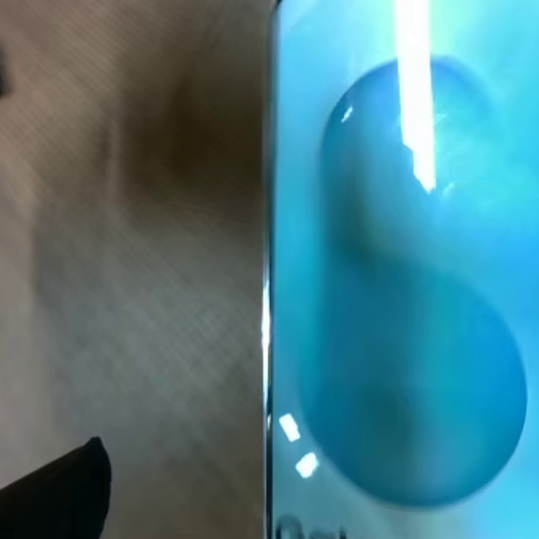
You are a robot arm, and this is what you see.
| forward reach from the fingertips to the phone seen at x=422, y=316 | 2.0 centimeters |
| the phone seen at x=422, y=316 left-right relation to gripper | right |
| wrist-cam vertical offset from the tool axis to the phone seen at x=422, y=316 | 2.2 centimeters up |
